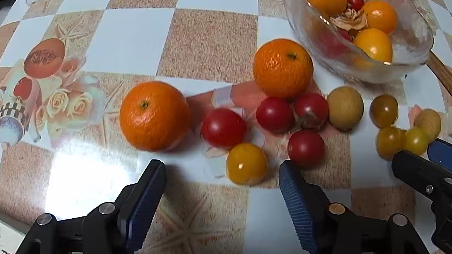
Question: For a two-finger grasp, how wide is the yellow tomato at [247, 163] (centimetres)? Tell me briefly.
Answer: I'd estimate 2.2 cm.

